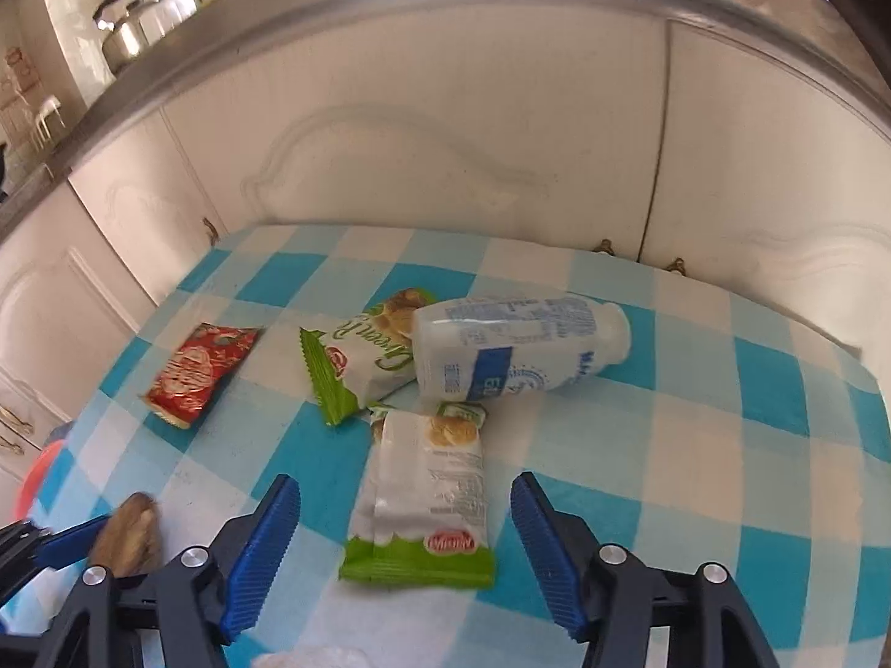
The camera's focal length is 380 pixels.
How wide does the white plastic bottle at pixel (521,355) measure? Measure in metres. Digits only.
0.037
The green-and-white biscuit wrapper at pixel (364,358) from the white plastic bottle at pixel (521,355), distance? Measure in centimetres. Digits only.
7.3
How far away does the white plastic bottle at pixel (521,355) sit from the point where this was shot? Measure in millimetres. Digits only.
137
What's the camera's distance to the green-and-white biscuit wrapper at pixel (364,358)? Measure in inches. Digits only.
6.9
